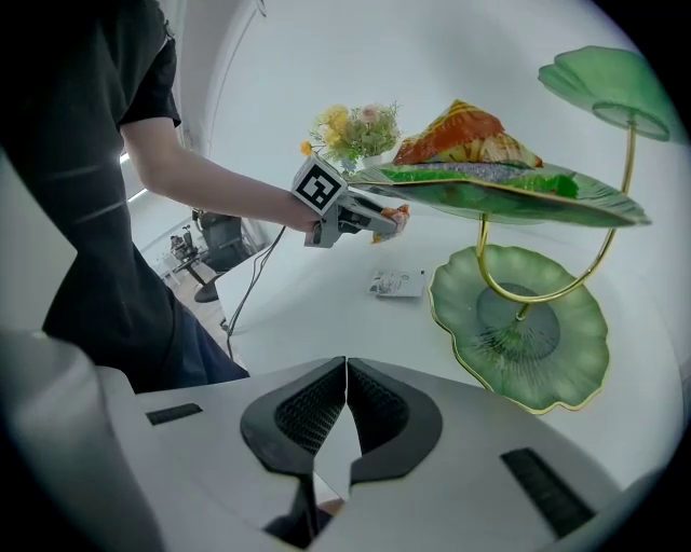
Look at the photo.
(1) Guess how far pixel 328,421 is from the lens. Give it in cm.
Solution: 8.1 cm
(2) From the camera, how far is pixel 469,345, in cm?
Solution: 13.0 cm
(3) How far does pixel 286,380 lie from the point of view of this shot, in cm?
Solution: 7.4 cm
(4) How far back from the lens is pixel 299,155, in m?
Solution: 0.736 m
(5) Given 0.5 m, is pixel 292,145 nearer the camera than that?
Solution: no
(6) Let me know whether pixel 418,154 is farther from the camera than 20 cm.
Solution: no
